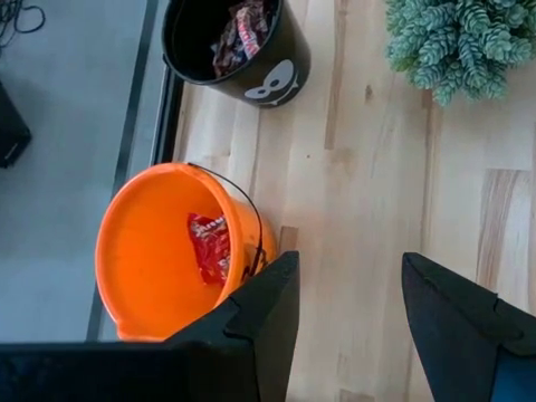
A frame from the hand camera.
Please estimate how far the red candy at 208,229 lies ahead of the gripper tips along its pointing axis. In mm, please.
282 millimetres.
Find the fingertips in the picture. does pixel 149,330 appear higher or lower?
Lower.
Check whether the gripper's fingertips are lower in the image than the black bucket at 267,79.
Yes.
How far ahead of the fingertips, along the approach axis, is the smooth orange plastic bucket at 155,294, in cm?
22.8 centimetres.
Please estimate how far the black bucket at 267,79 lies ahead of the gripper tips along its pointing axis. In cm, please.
31.3 centimetres.
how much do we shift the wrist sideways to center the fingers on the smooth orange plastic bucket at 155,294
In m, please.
Left 0.184 metres.
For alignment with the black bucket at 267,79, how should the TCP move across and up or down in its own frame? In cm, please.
Left 6.7 centimetres, up 4.9 centimetres.
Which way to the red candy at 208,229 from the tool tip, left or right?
Left.
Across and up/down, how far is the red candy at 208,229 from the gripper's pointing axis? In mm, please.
Left 138 millimetres, down 113 millimetres.
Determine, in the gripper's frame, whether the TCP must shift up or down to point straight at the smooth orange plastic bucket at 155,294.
Down.
